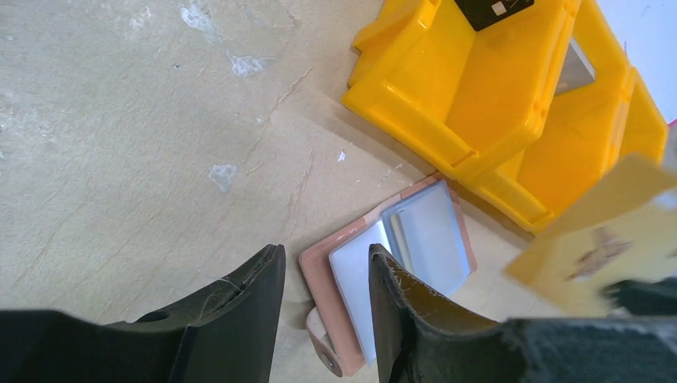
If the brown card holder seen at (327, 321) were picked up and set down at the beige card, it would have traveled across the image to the right.
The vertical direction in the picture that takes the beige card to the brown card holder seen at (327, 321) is down.
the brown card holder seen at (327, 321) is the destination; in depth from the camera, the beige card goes farther
